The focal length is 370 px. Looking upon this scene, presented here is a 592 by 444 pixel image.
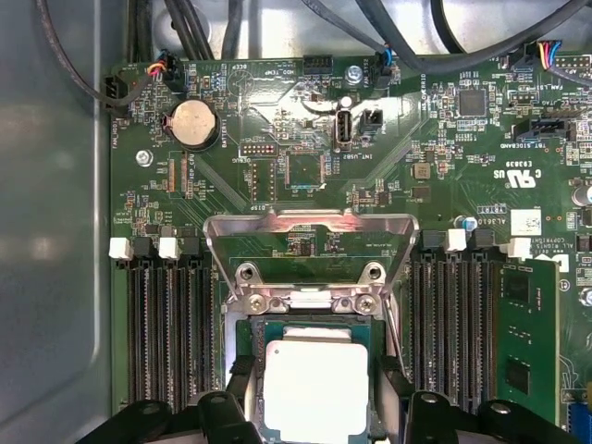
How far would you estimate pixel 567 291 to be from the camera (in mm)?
158

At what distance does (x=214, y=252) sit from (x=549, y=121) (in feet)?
0.493

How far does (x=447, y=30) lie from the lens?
16.4 centimetres

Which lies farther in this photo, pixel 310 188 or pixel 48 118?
pixel 310 188

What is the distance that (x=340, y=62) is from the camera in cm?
16.3

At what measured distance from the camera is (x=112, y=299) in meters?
0.163

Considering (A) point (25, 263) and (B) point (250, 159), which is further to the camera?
(B) point (250, 159)

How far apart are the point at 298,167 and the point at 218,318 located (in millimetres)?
75

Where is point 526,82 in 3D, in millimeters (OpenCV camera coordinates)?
(103, -63, 160)

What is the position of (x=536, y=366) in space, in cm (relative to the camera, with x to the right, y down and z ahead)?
(8.8, 5.1, 13.2)

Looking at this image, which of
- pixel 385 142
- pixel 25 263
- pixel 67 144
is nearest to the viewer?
pixel 25 263

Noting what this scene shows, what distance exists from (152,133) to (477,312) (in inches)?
6.42

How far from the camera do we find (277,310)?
0.158m

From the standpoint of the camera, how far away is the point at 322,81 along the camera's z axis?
16.3 centimetres

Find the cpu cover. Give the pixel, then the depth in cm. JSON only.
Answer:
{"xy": [309, 225], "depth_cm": 16.1}

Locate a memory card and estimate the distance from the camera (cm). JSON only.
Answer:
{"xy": [527, 343], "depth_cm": 13.6}

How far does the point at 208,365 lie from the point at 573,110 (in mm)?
193

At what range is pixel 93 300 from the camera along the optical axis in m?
0.157

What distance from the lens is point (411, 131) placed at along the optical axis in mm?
161
